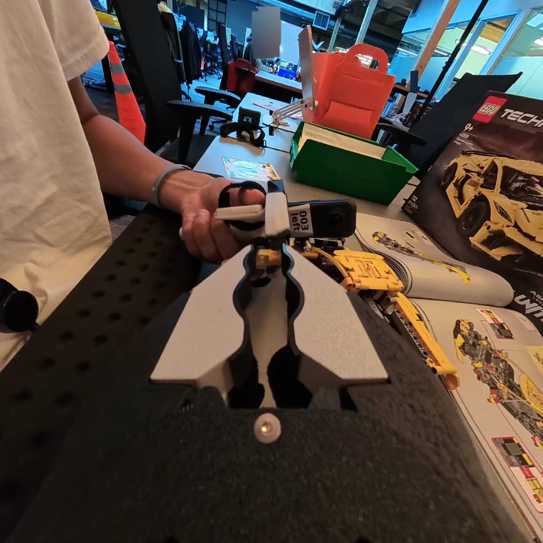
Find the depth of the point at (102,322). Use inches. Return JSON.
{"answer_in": 7.4}
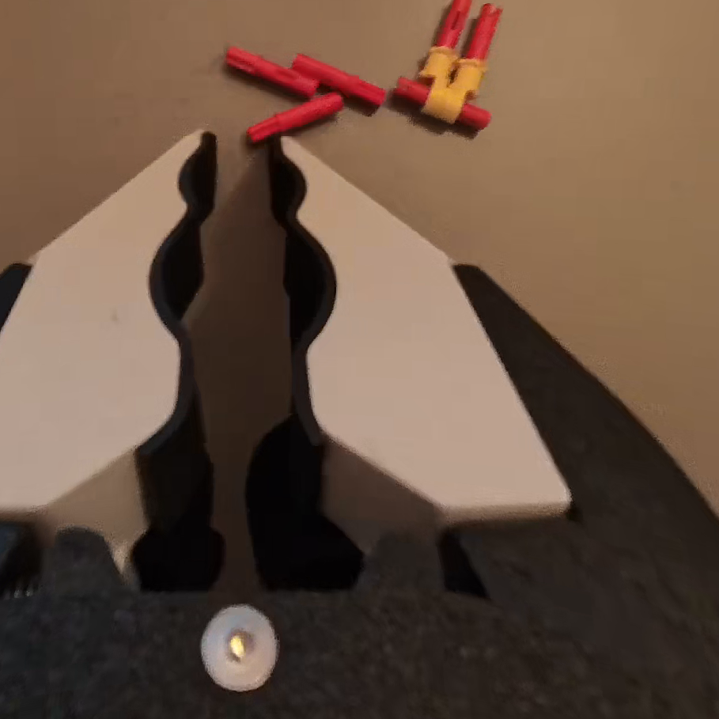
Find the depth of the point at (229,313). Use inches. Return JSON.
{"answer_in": 5.9}
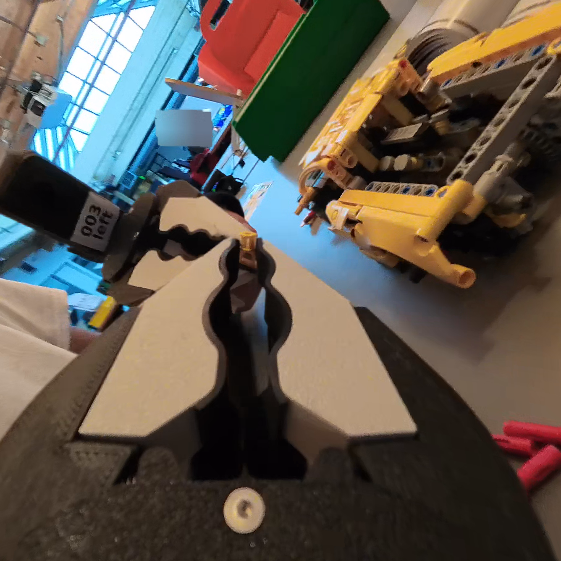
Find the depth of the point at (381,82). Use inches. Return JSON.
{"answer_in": 7.5}
